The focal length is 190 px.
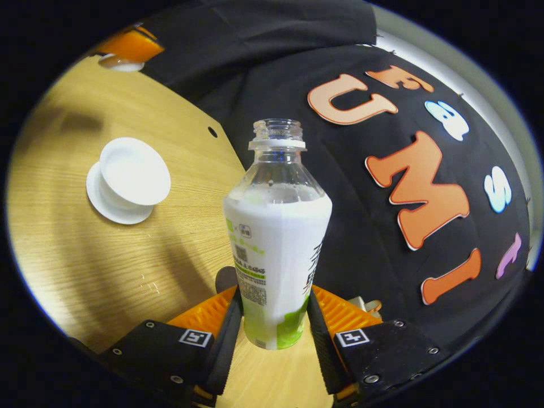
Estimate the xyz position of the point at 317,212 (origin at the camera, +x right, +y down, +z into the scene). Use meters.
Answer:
(0.022, 0.004, 0.086)

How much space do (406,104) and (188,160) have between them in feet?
2.60

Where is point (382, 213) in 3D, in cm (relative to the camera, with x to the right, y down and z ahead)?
(33.6, 3.2, 47.8)

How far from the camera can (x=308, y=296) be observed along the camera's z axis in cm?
11.5

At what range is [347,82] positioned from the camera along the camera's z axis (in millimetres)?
536

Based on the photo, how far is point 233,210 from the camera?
86 millimetres

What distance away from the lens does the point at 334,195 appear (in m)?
0.54

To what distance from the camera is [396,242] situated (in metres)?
0.45

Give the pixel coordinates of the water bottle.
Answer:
[277,249]

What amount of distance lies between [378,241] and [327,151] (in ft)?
1.20

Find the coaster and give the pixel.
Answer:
(226, 277)

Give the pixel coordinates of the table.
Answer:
(96, 266)

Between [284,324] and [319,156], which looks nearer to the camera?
[284,324]

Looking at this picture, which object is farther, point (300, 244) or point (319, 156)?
point (319, 156)

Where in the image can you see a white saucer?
(110, 209)

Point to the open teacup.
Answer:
(134, 174)

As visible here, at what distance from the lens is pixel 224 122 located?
0.65 metres

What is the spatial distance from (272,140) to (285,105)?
62.4 cm

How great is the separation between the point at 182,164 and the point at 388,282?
2.265 ft

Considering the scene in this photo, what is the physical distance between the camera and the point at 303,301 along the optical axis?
0.11 m

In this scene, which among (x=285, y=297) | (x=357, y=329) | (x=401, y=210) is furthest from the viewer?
(x=401, y=210)

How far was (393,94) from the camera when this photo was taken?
0.47m
